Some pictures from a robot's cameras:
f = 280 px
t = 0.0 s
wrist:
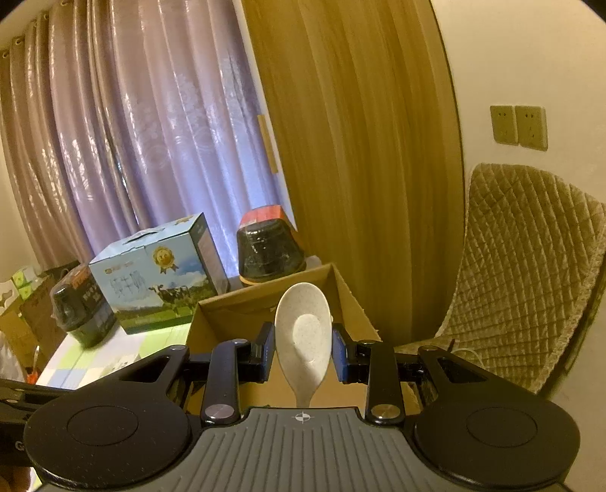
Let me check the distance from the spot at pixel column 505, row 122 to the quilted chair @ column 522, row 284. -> approximately 14.3 inches
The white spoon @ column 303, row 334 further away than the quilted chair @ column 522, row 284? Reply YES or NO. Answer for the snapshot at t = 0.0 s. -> NO
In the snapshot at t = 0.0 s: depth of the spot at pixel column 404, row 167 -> approximately 26.3 inches
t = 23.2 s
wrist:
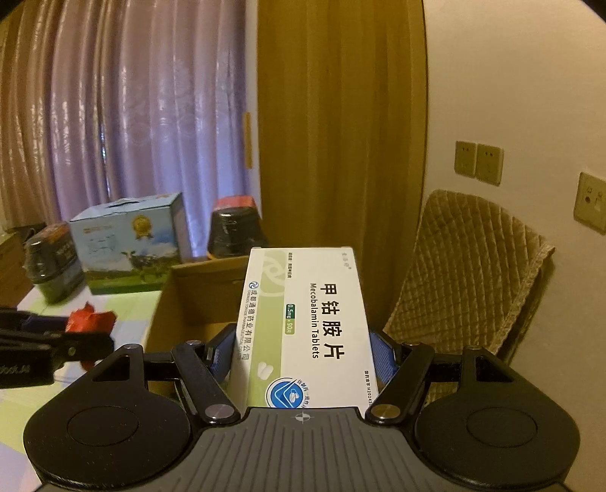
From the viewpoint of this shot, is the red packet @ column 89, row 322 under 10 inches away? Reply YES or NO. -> YES
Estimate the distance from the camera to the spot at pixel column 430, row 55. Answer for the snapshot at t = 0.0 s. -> approximately 21.2 inches
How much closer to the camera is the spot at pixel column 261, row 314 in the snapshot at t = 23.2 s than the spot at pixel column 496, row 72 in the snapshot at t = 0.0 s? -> 10.7 inches
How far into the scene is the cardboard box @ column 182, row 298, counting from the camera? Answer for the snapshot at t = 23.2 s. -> approximately 18.3 inches
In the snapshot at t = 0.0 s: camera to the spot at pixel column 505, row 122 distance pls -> approximately 18.0 inches
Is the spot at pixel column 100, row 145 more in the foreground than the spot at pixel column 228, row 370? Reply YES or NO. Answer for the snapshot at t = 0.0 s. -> NO
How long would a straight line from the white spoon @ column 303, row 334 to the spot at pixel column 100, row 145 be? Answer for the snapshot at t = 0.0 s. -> approximately 65.0 inches
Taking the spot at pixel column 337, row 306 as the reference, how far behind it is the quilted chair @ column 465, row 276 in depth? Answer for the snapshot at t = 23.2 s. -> approximately 17.9 inches
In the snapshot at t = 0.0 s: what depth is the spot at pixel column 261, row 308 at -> approximately 16.3 inches
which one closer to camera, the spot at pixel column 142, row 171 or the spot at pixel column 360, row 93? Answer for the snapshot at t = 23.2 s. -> the spot at pixel column 360, row 93
